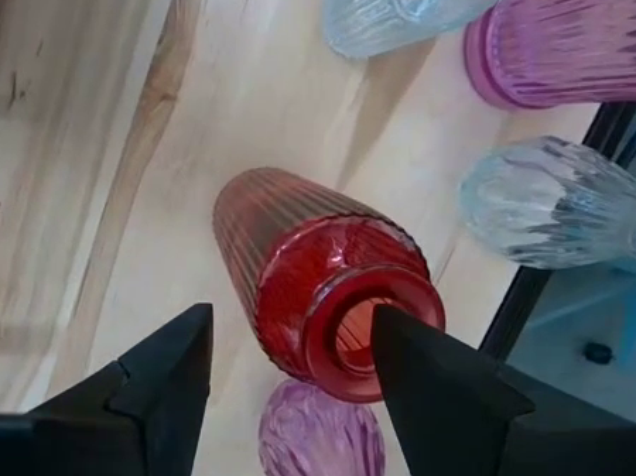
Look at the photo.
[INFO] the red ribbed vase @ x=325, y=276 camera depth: 11.3 centimetres
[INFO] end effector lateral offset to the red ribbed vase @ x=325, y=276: right 0.7 centimetres
